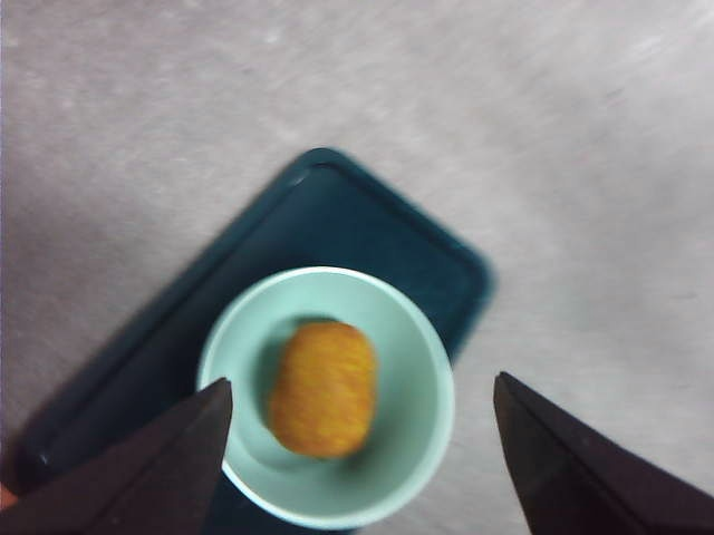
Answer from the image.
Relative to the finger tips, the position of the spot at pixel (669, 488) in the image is lower.
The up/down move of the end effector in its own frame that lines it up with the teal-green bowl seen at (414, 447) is 10.5 cm down.
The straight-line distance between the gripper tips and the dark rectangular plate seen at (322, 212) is 23.1 cm.
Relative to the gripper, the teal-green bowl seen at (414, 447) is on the right.
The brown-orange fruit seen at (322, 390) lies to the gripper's left.
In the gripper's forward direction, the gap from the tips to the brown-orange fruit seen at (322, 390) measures 11.6 cm.
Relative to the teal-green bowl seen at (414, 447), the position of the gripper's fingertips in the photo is higher.
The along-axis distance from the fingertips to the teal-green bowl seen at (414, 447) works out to 10.5 cm.
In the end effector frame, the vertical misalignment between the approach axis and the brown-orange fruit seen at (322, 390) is 7.9 cm down.
